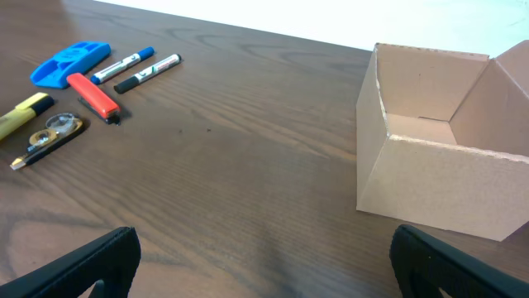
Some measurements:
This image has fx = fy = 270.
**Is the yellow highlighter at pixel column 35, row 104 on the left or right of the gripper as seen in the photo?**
For the yellow highlighter at pixel column 35, row 104, it's left.

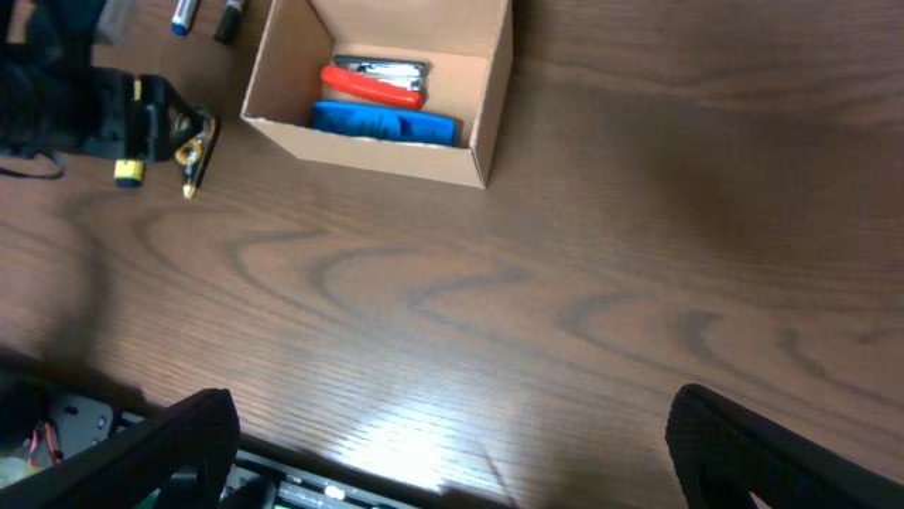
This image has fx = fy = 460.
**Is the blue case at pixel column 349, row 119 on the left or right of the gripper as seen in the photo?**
For the blue case at pixel column 349, row 119, it's left.

